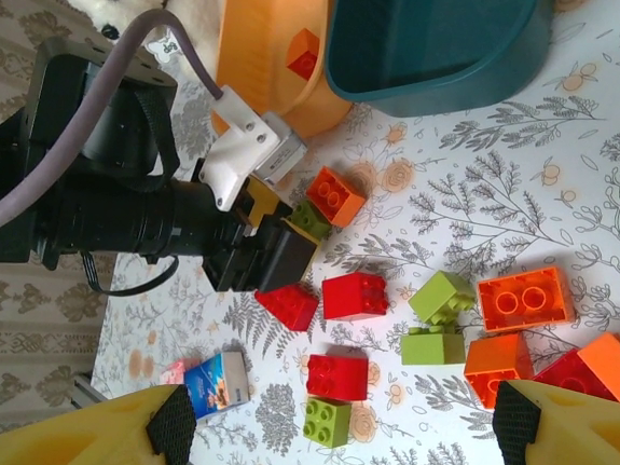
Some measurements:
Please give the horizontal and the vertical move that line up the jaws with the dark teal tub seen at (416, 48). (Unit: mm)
right: 67 mm, up: 70 mm
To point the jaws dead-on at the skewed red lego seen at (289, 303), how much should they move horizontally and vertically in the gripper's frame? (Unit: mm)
left: 44 mm, down: 138 mm
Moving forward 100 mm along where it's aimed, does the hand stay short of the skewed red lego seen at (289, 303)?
yep
